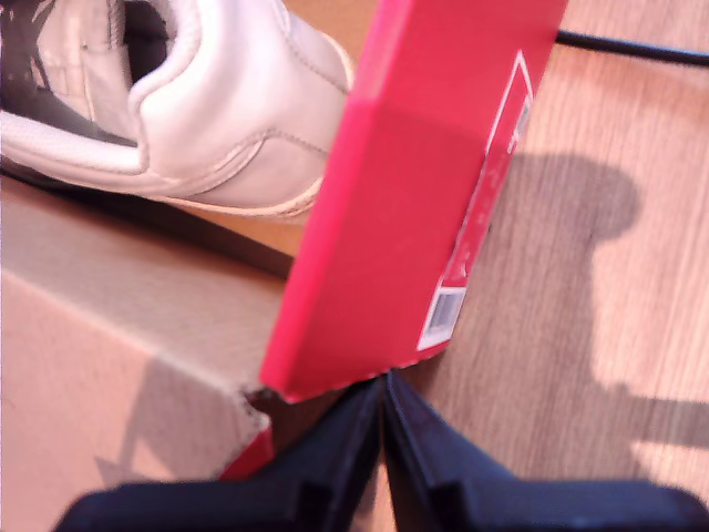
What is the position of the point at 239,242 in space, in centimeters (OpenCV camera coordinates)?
(-5.8, -1.6, 22.8)

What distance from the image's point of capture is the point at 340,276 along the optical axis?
93 mm

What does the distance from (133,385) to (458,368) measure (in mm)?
119

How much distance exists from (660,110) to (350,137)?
133 millimetres

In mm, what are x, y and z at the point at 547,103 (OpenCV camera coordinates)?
(65, -62, 180)

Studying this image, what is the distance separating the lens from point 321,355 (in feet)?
0.32

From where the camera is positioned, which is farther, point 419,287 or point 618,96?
point 618,96

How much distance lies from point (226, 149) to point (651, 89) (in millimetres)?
139

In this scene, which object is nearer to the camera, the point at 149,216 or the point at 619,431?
the point at 619,431

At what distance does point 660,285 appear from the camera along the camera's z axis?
0.16 meters

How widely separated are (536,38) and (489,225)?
0.06 m

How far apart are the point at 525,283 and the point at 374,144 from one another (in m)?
0.11

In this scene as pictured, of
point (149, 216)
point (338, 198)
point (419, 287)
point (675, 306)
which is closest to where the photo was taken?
point (338, 198)

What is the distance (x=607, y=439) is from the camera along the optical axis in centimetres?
16.7

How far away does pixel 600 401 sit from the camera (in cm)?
16.8

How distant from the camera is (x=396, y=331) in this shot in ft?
0.42

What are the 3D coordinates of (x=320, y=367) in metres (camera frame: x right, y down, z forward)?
(-0.009, 0.018, 0.097)

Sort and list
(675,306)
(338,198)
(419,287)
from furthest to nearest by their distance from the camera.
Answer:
(675,306) > (419,287) > (338,198)

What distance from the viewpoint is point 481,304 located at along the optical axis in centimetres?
18.5

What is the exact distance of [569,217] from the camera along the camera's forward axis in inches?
6.89

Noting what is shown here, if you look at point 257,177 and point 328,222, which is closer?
point 328,222

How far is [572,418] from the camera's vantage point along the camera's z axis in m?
0.17

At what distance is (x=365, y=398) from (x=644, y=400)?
4.15 inches
